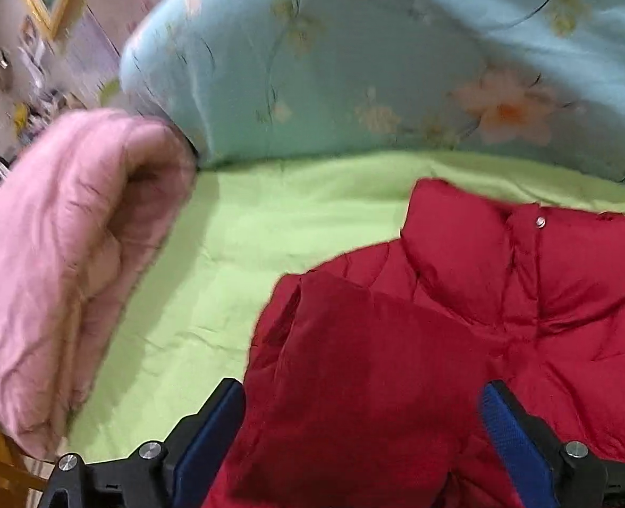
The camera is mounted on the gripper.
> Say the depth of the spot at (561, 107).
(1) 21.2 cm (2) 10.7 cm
(1) 21.2 cm
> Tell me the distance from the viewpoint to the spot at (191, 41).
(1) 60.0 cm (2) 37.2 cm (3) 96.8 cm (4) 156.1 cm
(2) 37.2 cm
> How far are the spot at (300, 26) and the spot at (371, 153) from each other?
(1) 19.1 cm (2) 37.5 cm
(1) 19.1 cm
